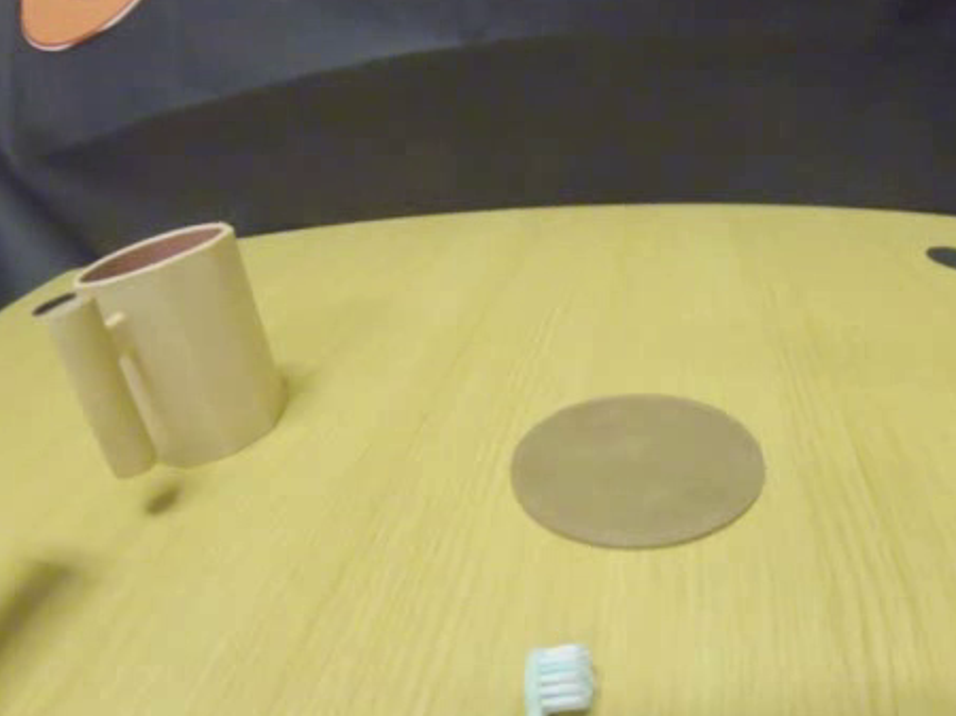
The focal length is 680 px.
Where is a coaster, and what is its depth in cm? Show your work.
Location: (636, 470)
Edges: (510, 471), (765, 471)
Size in pixels = 765 - 510 = 255 px
True size: about 9.5 cm
Depth = focal length * true size / size in pixels = 680 * 9.5 / 255 = 25.3 cm
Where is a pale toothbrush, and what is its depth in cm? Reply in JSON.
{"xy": [551, 687], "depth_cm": 16.5}
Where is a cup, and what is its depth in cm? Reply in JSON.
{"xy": [181, 347], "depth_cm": 24.9}
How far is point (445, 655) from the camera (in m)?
0.185
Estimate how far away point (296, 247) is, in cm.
57.5
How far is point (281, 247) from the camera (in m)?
0.587
